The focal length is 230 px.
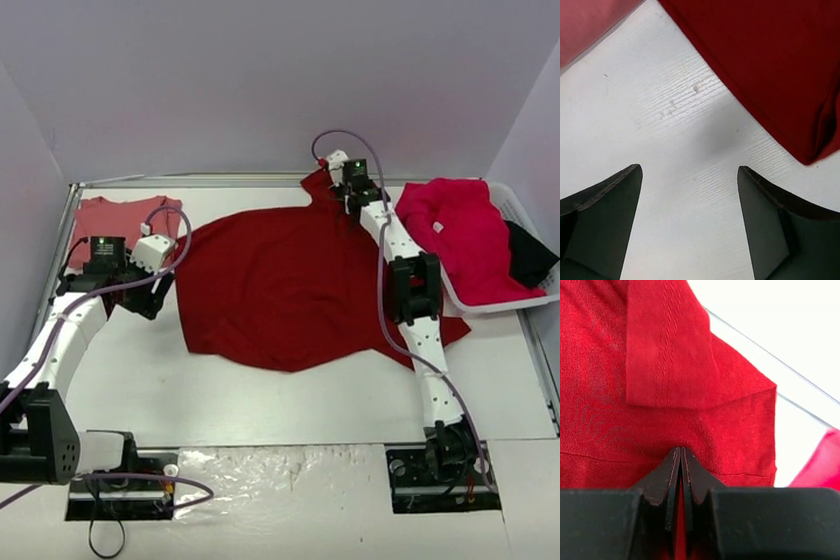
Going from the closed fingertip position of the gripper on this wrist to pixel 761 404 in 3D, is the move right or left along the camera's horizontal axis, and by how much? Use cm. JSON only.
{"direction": "right", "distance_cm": 5.7}

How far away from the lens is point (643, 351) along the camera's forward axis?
0.118m

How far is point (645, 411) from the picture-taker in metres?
0.124

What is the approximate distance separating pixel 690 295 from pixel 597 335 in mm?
55

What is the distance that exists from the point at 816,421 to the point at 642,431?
18.1cm

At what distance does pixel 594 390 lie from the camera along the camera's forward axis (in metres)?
0.111

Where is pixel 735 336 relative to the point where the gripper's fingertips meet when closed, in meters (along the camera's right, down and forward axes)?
(0.040, -0.083, 0.026)

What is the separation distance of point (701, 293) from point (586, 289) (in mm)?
78

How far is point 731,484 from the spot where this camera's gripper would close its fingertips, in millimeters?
42

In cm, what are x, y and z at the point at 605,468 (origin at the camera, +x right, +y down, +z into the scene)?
(-5.1, 2.6, 12.0)

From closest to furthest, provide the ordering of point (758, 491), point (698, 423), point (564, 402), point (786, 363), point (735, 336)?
point (758, 491)
point (564, 402)
point (698, 423)
point (735, 336)
point (786, 363)

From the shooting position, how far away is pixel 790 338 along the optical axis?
7.97 inches

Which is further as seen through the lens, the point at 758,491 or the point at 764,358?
the point at 764,358

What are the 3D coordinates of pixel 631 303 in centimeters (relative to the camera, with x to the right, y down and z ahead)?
(-3.5, -5.9, 11.3)

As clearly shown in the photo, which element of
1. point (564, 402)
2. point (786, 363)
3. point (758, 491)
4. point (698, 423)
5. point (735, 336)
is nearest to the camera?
point (758, 491)

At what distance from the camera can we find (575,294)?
0.106 metres

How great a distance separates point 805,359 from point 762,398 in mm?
80

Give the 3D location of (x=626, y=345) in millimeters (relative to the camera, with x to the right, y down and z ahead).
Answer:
(-38, -39, 115)

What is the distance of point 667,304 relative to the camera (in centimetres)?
12.0

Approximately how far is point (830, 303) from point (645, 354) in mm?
203

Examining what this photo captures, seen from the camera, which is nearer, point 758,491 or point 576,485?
point 758,491

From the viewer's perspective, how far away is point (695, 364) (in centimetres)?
12.9

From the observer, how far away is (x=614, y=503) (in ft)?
0.117

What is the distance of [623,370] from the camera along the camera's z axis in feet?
0.384

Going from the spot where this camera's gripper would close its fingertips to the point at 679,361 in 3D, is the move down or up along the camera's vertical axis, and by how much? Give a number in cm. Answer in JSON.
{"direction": "up", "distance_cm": 5.2}

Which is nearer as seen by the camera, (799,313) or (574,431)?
(574,431)

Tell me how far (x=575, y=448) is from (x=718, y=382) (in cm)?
8.8
